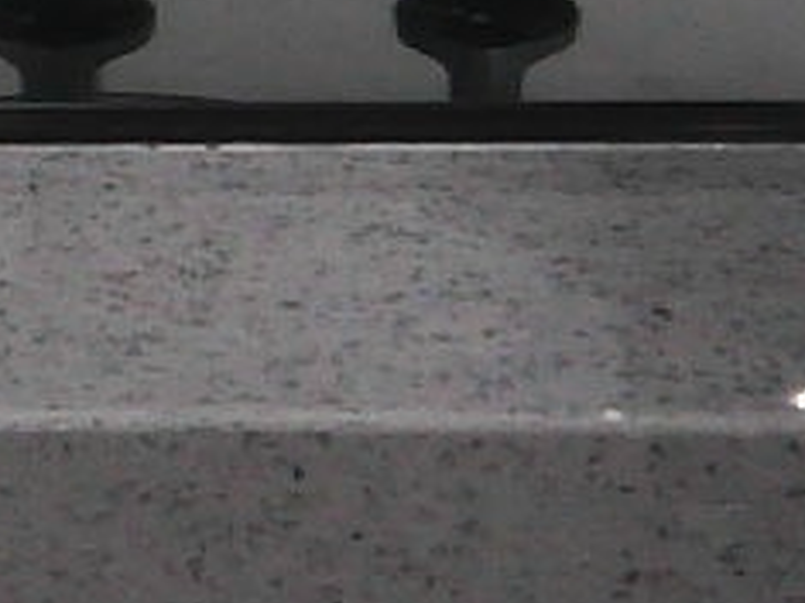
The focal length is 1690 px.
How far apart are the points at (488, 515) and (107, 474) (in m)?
0.054
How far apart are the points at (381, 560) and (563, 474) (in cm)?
2.9
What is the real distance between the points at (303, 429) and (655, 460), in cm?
4.9
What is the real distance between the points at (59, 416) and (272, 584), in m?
0.040
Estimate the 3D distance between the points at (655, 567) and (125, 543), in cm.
7.6
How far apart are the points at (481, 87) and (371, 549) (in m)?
0.143
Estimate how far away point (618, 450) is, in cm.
23.3
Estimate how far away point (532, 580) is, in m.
0.242
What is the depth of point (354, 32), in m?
0.853
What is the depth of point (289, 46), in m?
0.860
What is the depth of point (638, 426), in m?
0.233
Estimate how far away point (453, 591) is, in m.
0.243
